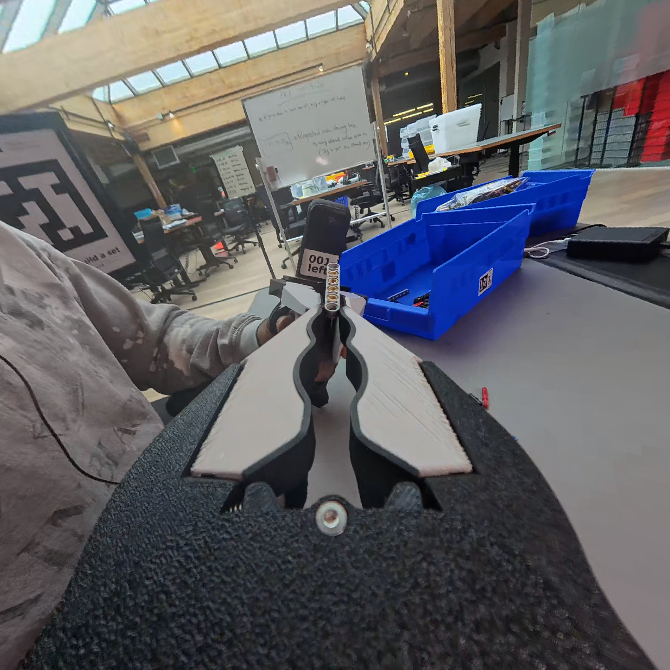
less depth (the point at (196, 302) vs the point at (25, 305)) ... point at (25, 305)
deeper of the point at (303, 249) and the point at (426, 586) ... point at (303, 249)
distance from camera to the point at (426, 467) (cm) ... 6.4
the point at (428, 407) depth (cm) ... 7.9
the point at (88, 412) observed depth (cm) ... 24.4
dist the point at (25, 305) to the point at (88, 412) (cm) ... 10.5
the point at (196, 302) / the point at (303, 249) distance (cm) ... 355.6
